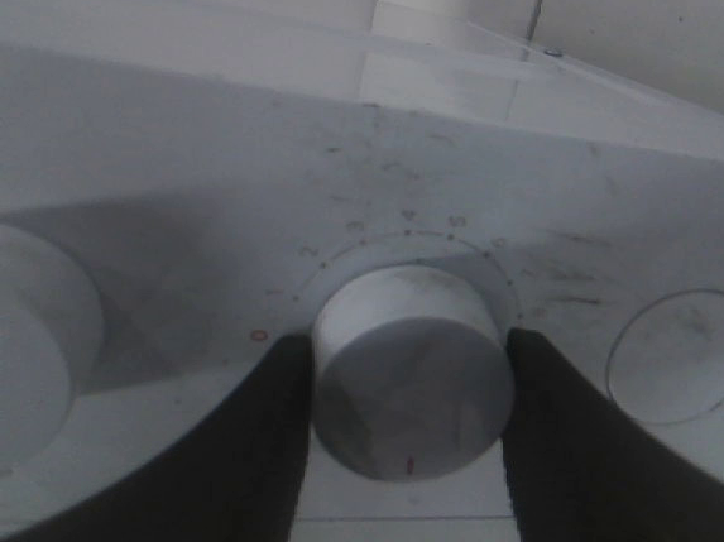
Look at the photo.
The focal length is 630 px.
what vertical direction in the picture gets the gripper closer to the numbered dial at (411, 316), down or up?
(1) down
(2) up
(2)
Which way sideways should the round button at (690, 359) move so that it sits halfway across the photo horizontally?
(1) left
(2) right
(1)
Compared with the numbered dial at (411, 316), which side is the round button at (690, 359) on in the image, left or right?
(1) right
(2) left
(1)
